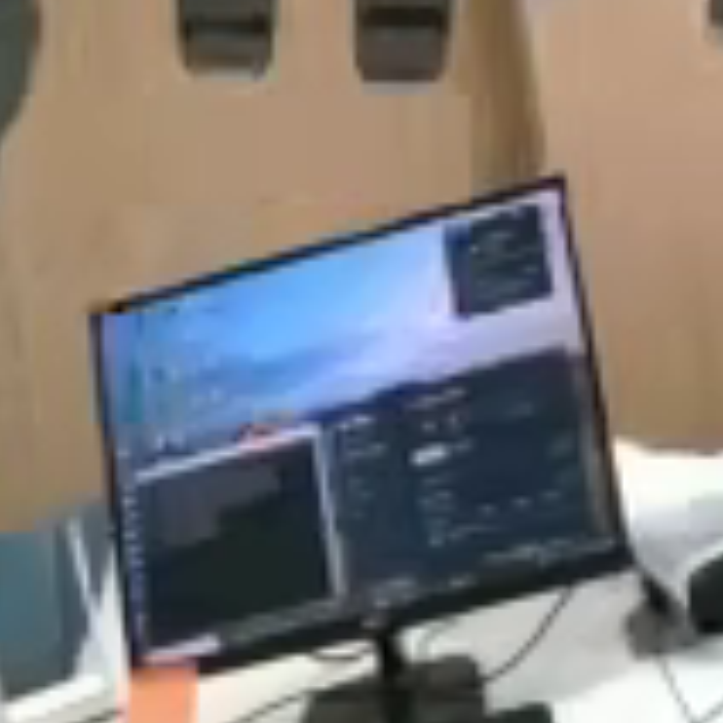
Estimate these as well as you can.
What's the camera's distance to the spot at pixel [242, 214]? 2.72 m
What's the camera's distance to the spot at pixel [248, 419]? 1.02 m
What's the camera's distance to the spot at pixel [37, 603]? 2.28 m
What's the camera's distance to the spot at pixel [480, 51]? 2.70 m
What's the camera's distance to the spot at pixel [296, 446]? 1.01 m
What's the camera's distance to the spot at pixel [678, 214]? 2.50 m
the camera and the spot at pixel [317, 71] more than 2 m apart? Yes
